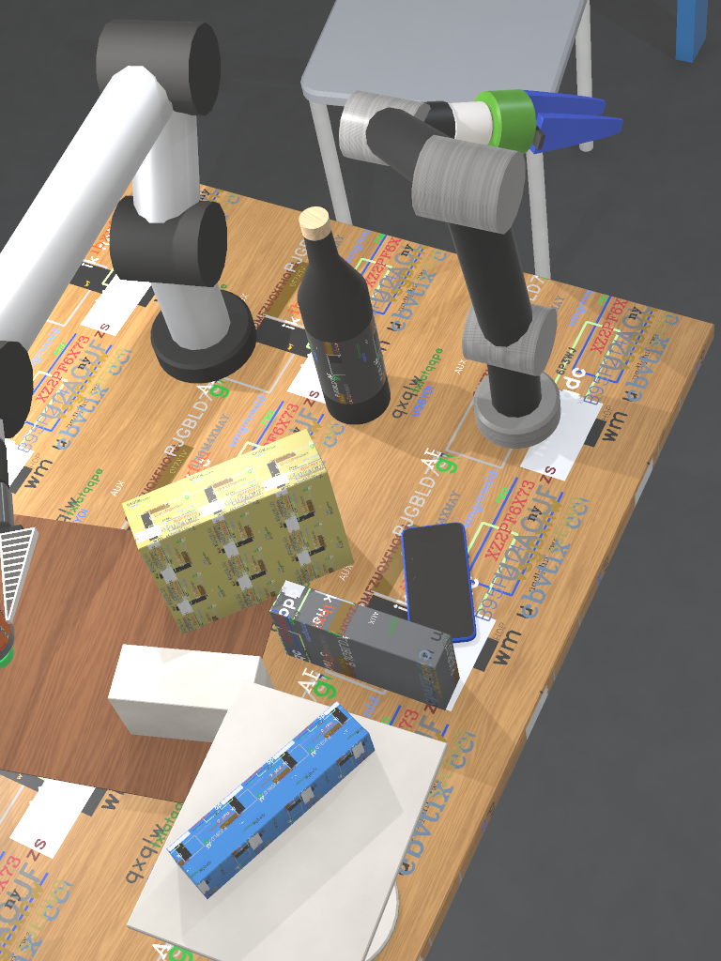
line length the box at column 240, row 531 to the phone at column 439, row 579: 0.23 meters
line length point column 28, row 121 to point column 250, row 333: 1.77 meters
d(point column 359, row 834, point column 667, row 580): 1.33 meters
point-to-point distance point column 467, row 254–point column 285, row 535: 0.35 meters
the phone at column 439, row 579 depth estimate: 1.59 meters
depth reading for the box at column 240, row 531: 1.50 meters
